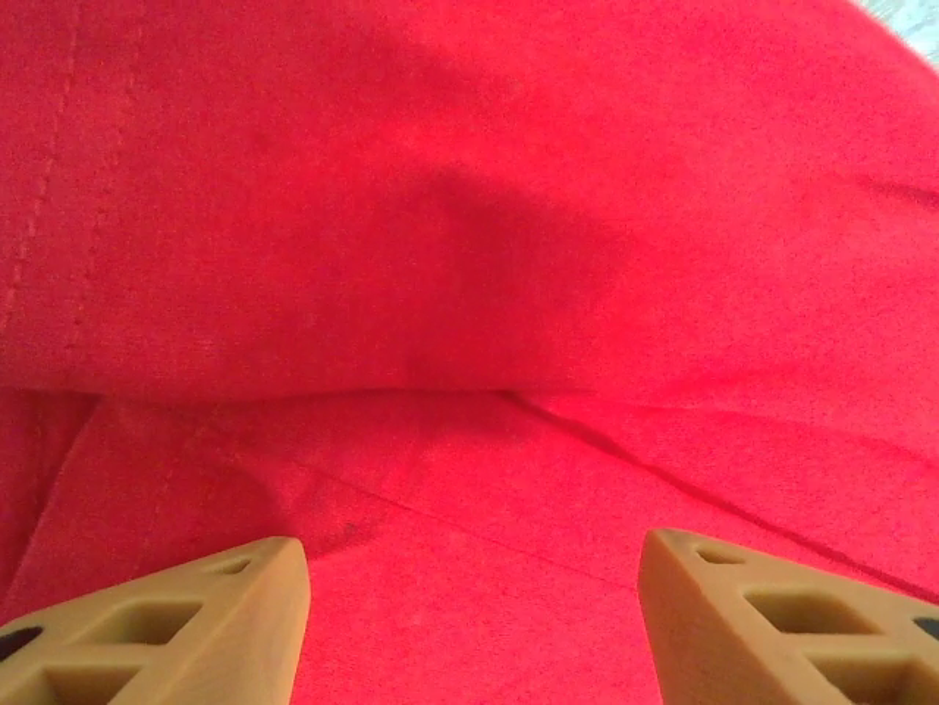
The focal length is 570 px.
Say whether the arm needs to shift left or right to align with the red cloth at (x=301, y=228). left
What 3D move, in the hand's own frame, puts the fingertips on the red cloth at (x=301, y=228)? Left by 2.7 cm, up by 4.9 cm, forward by 2.2 cm
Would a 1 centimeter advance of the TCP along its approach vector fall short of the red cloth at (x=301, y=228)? Yep
